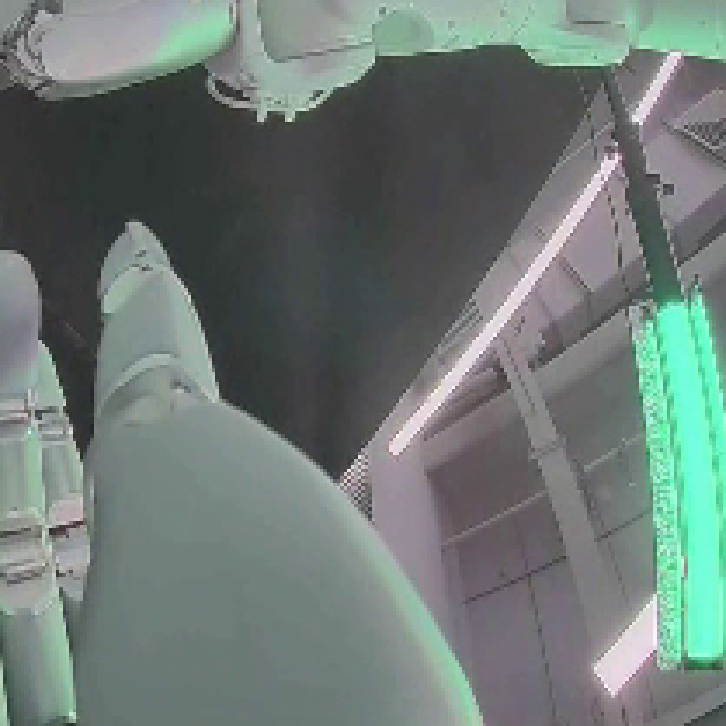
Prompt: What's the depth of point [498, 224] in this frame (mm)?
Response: About 1291 millimeters.

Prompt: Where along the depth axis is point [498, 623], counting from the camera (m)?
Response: Looks like 2.410 meters.

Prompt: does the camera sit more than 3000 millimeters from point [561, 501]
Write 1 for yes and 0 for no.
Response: 0

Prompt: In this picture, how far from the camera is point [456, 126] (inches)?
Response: About 43.6 inches.

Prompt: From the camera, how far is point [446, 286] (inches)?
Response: 50.8 inches from the camera.

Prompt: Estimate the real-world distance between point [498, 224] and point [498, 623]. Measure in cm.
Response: Approximately 180.1 centimeters.

